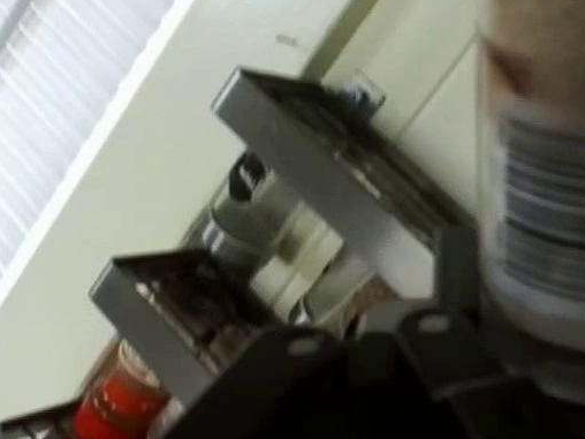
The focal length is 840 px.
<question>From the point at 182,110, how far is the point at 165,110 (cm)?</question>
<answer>1.4</answer>
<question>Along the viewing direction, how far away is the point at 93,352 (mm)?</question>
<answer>556</answer>
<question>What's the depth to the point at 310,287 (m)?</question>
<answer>0.485</answer>
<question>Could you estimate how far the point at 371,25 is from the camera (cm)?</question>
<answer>45.7</answer>
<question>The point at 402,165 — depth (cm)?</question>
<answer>44.9</answer>
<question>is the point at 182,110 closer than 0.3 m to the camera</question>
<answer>No.</answer>
